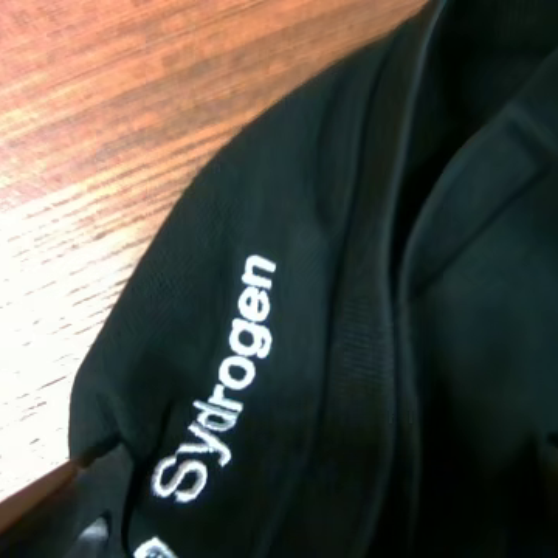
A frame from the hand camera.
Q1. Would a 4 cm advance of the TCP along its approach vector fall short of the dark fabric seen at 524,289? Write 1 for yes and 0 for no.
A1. 0

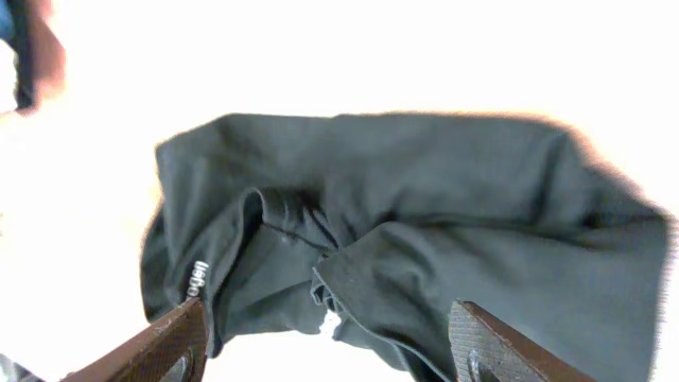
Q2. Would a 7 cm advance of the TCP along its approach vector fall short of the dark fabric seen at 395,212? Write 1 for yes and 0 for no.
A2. 1

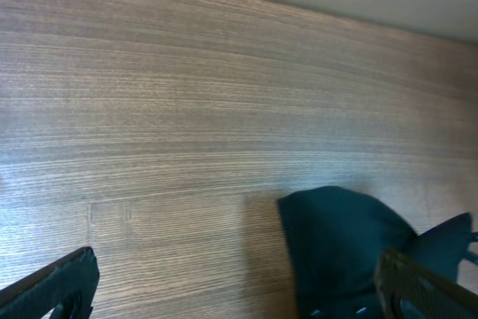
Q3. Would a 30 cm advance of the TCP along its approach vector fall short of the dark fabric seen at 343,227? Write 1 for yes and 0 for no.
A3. 0

